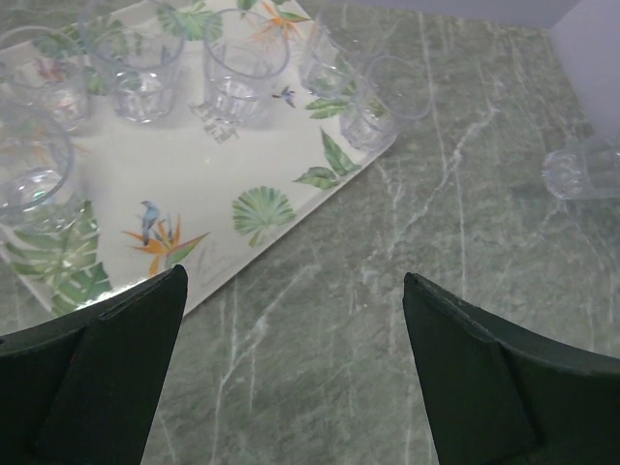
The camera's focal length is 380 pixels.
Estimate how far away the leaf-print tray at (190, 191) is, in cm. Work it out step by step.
Real size ≈ 40.0 cm
Edges: (25, 283), (300, 57)
Size in pixels = √((300 - 25)² + (283 - 57)²) = 356 px
Depth = focal length × real size / size in pixels = 380 × 40.0 / 356 = 42.7 cm
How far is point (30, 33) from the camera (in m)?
0.388
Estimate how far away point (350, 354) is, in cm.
40.2
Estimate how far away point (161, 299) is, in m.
0.125
